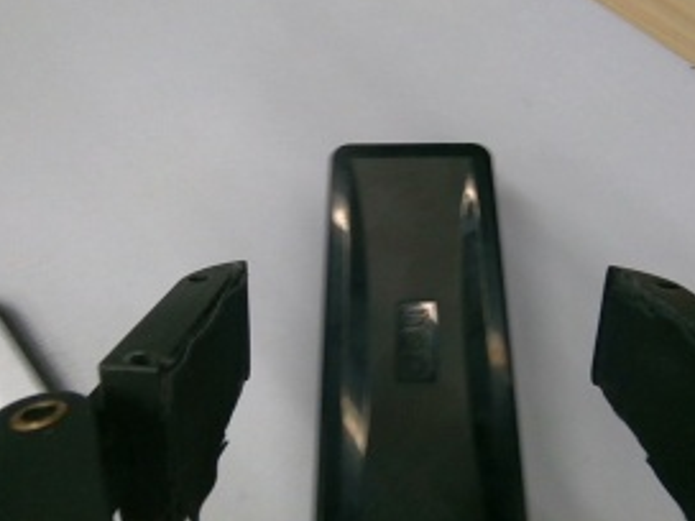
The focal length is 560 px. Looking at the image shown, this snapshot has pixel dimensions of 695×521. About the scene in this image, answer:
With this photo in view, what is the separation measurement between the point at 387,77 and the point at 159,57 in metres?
0.093

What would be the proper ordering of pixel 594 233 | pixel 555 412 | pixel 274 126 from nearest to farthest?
pixel 555 412, pixel 594 233, pixel 274 126

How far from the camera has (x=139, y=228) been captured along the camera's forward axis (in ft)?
0.629

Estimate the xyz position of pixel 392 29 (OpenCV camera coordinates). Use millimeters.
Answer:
(18, -93, 222)

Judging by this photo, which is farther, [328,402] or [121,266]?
[121,266]

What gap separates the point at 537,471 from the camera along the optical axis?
150 mm

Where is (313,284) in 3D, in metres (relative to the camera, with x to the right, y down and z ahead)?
(-0.011, 0.008, 0.178)

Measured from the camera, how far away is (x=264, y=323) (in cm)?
17.4

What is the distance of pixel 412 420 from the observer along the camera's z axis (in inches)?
5.21

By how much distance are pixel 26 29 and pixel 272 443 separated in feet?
0.675

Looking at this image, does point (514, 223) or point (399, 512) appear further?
point (514, 223)

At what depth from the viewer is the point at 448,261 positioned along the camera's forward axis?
0.487 ft

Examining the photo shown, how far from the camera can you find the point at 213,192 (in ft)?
0.643

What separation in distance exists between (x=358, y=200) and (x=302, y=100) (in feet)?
0.231

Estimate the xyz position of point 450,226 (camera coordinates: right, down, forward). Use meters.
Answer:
(0.029, -0.010, 0.153)

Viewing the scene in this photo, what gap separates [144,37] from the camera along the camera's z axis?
0.231 m

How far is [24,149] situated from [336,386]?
15.7cm

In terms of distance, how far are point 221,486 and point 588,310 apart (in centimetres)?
12.0

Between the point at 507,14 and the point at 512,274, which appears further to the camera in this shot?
the point at 507,14

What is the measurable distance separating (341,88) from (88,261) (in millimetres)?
110

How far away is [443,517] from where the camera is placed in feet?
0.404

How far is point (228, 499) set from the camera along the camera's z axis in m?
0.153

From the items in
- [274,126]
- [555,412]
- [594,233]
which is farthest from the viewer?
[274,126]
